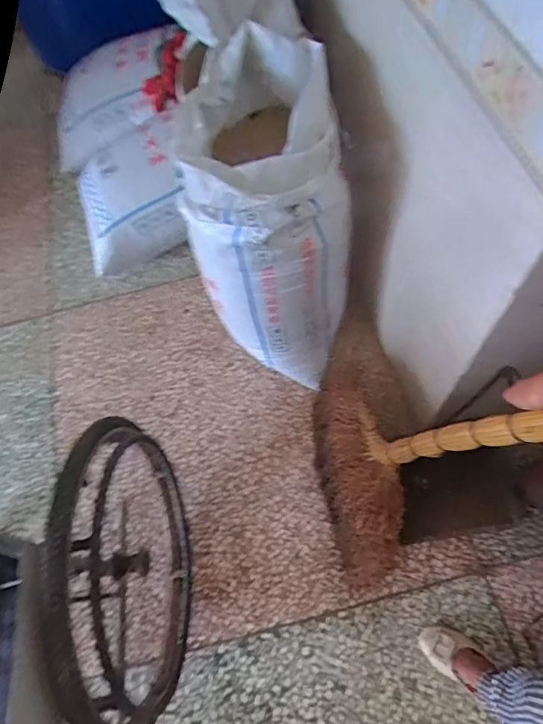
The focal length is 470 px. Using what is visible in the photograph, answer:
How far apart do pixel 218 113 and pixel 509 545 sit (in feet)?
3.770

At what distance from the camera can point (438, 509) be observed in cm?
116.0

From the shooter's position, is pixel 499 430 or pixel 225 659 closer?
pixel 499 430

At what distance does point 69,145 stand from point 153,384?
3.111 feet

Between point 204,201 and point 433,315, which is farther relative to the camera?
point 433,315

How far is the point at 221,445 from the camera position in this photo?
1.267 metres

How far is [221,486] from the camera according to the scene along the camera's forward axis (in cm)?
122.4

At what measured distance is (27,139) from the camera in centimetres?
191.2

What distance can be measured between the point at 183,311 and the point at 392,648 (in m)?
1.067

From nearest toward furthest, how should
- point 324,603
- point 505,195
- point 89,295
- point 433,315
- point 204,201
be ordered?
point 505,195, point 204,201, point 433,315, point 324,603, point 89,295

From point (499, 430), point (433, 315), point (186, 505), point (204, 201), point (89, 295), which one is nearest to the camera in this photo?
point (499, 430)

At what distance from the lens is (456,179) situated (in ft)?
2.412

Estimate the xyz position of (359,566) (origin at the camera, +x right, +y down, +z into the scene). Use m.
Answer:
(0.193, 0.447, 1.017)

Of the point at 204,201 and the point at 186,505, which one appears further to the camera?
the point at 186,505

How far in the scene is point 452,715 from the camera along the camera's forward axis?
3.163 feet

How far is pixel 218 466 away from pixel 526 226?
0.928 m

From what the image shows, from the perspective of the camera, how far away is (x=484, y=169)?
622mm

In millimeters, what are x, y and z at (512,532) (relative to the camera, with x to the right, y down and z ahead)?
(570, 403, 1100)

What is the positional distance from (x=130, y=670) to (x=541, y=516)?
39.54 inches

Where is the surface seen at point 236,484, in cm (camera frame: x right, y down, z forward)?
(-9.1, 32.1, 122.6)

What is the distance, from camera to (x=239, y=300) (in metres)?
1.077

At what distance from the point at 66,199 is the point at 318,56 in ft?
3.840

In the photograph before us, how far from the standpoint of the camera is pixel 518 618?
1023 millimetres
